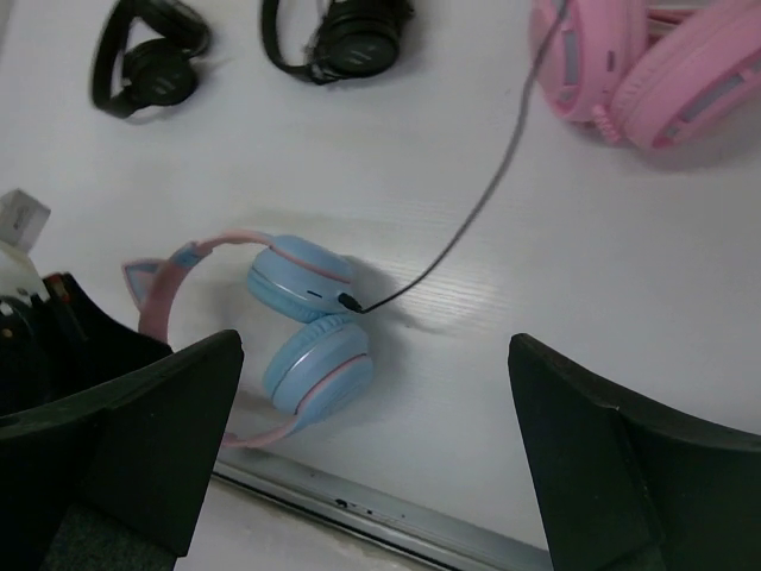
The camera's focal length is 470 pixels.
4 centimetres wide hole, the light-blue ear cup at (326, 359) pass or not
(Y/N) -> N
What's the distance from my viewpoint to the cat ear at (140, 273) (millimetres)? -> 400 millimetres
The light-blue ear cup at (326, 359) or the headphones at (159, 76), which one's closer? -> The light-blue ear cup
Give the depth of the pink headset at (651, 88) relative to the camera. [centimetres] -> 26.3 centimetres
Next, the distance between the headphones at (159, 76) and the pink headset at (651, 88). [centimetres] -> 45.5 centimetres
